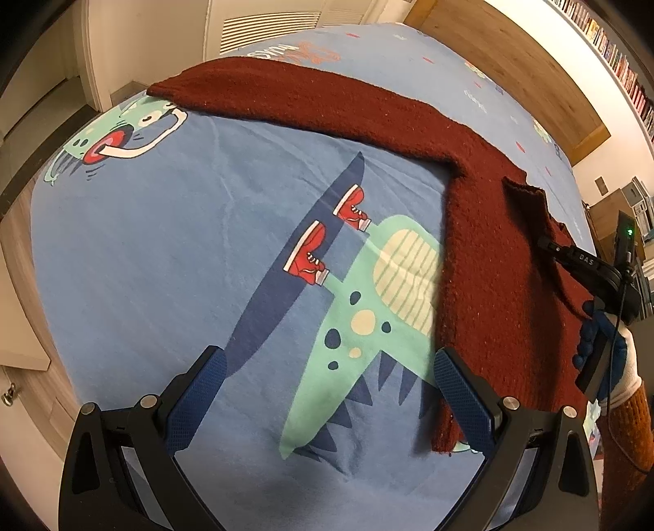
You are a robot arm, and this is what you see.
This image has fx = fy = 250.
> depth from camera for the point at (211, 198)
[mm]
173 millimetres
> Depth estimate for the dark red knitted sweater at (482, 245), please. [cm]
21.7 centimetres
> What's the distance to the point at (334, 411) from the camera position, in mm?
148 millimetres
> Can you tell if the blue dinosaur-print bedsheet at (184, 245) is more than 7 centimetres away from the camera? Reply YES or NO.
YES
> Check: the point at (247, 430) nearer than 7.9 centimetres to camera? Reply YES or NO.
NO
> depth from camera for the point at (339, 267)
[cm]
18.2 centimetres
